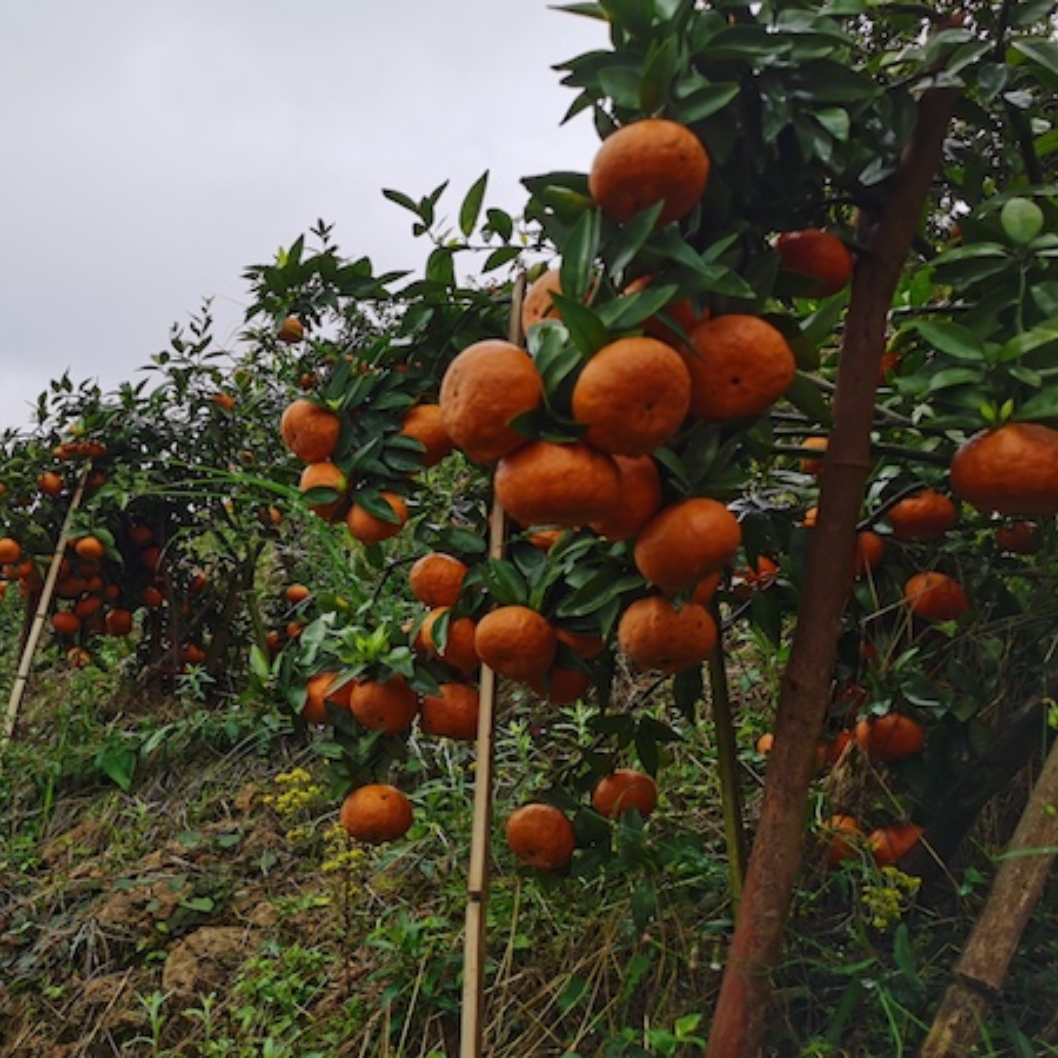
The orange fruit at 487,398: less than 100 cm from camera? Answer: yes
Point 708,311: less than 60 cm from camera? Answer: no
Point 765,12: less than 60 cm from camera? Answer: no
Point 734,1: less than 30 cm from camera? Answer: no
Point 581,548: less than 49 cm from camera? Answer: no
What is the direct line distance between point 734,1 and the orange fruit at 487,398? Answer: 29.6 cm
